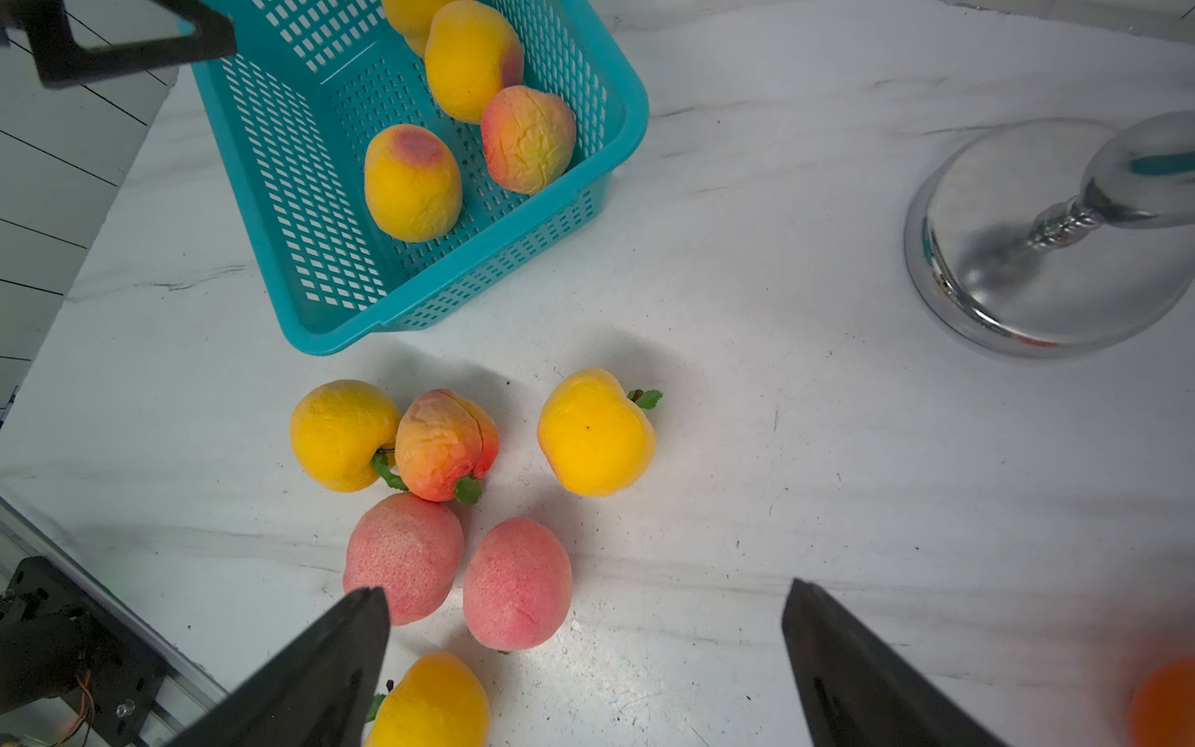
* **width (the pink-orange peach at (520, 569)) (mm):** 67
* **the yellow peach at (412, 172) z distance from camera (mm):** 306
* **true width of the yellow peach at (412, 172) (mm):** 69
* **closer one (the pink-orange peach at (520, 569), the teal basket):** pink-orange peach
